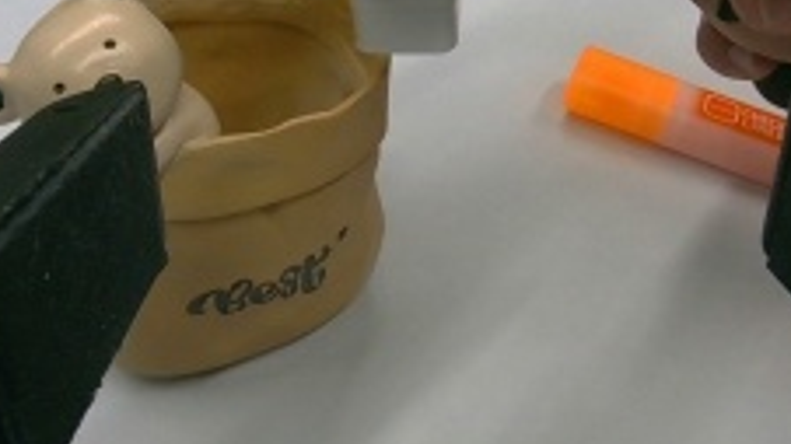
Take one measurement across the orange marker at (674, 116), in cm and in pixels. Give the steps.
Actual size ≈ 2.3 cm
Endpoints: (663, 148), (686, 85)
Apparent size = √((686 - 663)² + (148 - 85)²) = 67 px
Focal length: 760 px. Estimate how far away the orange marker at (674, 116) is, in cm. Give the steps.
Distance from the camera = focal length · actual size / apparent size = 760 · 2.3 / 67 = 26.1 cm
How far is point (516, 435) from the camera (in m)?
0.189
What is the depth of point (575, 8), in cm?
32.8
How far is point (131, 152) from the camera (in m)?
0.081
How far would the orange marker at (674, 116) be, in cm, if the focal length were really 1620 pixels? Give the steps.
Distance from the camera = focal length · actual size / apparent size = 1620 · 2.3 / 67 = 55.6 cm
